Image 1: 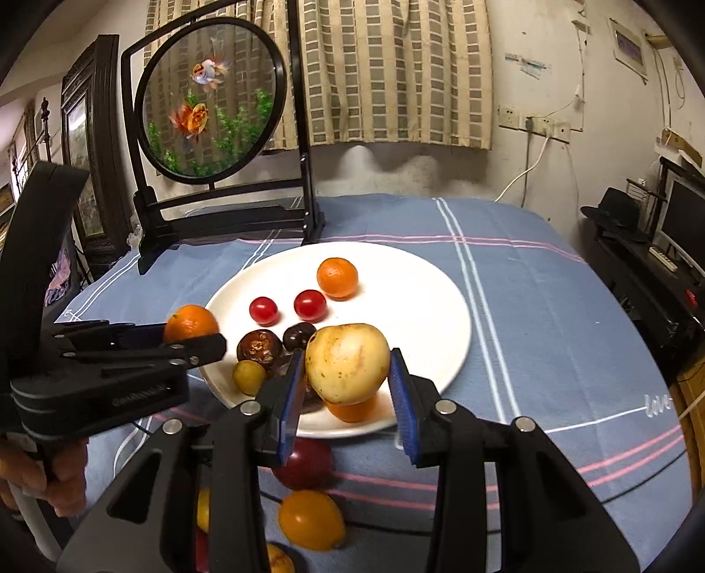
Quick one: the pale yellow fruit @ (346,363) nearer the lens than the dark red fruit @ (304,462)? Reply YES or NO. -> YES.
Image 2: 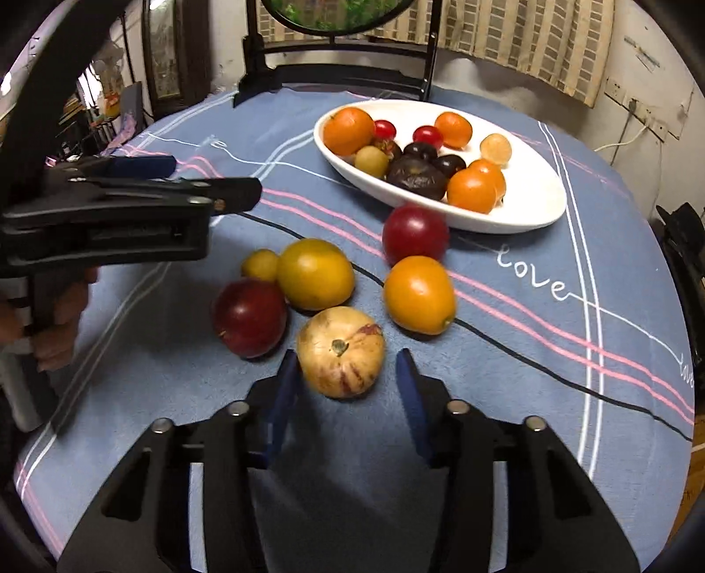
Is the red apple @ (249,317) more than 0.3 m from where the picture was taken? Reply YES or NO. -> NO.
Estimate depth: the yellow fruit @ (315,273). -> About 0.130 m.
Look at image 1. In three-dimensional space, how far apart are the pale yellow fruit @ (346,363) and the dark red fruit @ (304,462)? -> approx 0.077 m
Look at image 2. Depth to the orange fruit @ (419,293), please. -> Looks like 0.120 m.
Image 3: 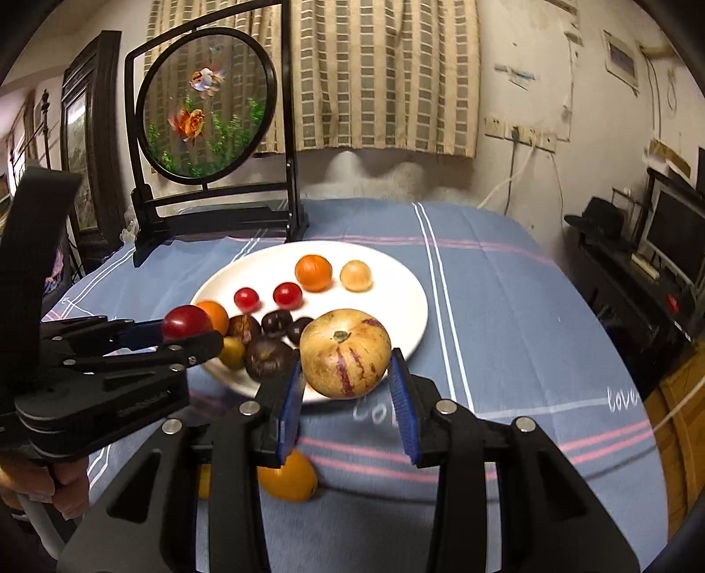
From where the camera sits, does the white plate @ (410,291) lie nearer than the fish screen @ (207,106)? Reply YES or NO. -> YES.
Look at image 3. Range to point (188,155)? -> Approximately 0.382 m.
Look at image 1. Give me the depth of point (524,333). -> Somewhere near 0.222 m.
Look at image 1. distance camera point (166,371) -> That's 0.090 m.
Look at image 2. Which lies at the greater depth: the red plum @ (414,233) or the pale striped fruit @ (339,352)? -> Looks like the red plum.
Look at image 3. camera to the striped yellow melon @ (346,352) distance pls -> About 0.098 m.
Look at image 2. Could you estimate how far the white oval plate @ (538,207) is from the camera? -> That's 0.191 m.
